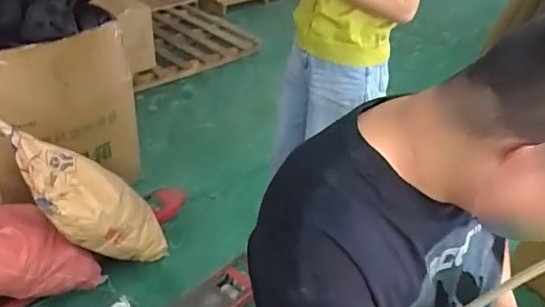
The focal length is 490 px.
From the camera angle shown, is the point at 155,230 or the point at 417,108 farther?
the point at 155,230

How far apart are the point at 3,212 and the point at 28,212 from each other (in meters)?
0.073

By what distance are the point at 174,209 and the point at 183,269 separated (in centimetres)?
26.8

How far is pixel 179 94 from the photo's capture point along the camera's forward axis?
8.705 ft

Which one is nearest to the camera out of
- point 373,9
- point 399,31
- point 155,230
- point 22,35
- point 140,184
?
point 373,9

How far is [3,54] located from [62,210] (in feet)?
1.702

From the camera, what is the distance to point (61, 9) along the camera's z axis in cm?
157.4

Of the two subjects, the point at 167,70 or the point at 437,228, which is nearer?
the point at 437,228

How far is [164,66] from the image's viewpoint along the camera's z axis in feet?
8.701

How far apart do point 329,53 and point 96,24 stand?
81.4 centimetres

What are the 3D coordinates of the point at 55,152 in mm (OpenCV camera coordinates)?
(-700, -4, 1531)

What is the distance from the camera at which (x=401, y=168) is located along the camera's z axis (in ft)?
2.011

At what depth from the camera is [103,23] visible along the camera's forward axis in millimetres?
1597

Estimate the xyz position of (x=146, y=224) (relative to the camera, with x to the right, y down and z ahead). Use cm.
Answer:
(-44.6, 25.1, 171.2)

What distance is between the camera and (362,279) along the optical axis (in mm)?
591

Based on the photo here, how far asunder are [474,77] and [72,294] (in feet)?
5.073

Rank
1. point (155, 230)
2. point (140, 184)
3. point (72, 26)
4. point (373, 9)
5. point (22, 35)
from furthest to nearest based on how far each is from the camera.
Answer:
point (140, 184), point (155, 230), point (72, 26), point (22, 35), point (373, 9)

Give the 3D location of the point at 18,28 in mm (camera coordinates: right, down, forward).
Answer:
(-784, -387, 1451)

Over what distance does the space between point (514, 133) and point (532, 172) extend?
2.56 inches

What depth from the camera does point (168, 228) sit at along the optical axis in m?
2.016

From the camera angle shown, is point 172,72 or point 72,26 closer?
point 72,26

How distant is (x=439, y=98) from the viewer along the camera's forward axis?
61.2cm

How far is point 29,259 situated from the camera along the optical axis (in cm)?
135.0
